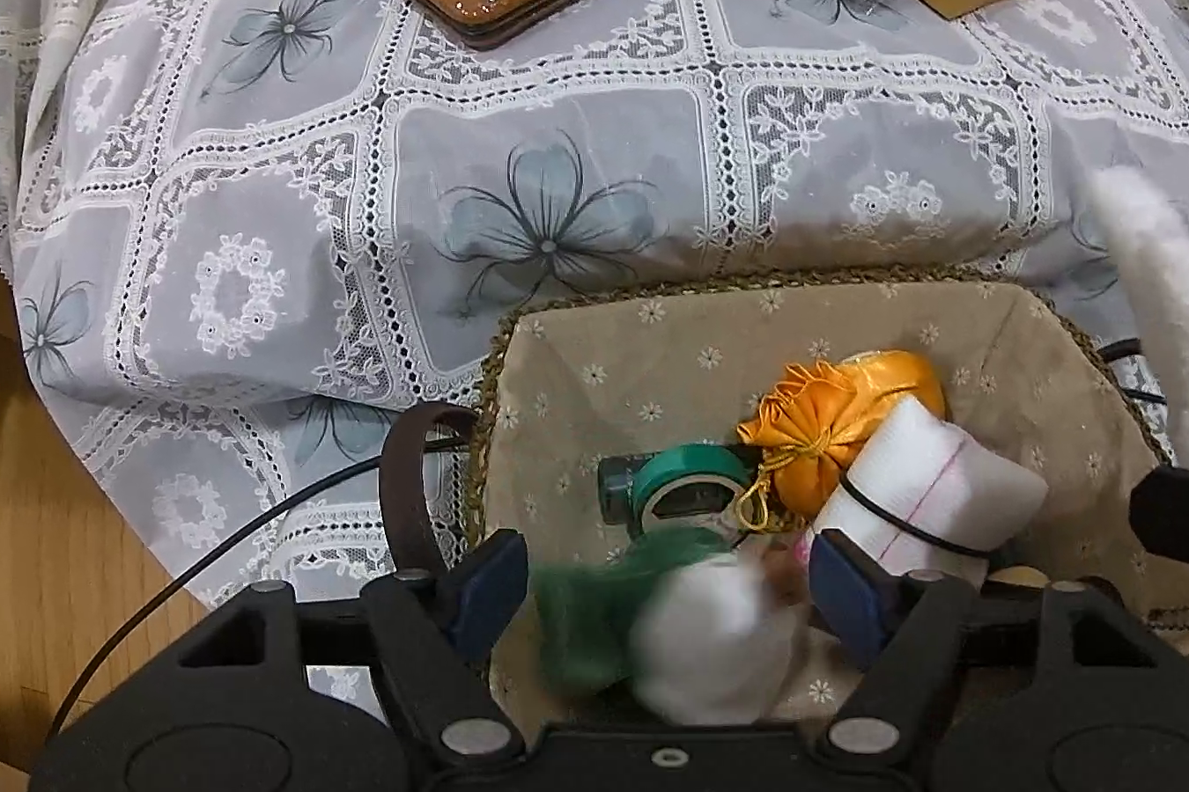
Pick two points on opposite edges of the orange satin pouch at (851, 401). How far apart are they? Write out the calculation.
Actual size ≈ 7.9 cm
Edges: (753, 478), (914, 354)
Size in pixels = √((914 - 753)² + (478 - 354)²) = 203 px
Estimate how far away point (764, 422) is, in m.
0.237
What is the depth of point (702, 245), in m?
0.223
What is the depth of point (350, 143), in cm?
20.4
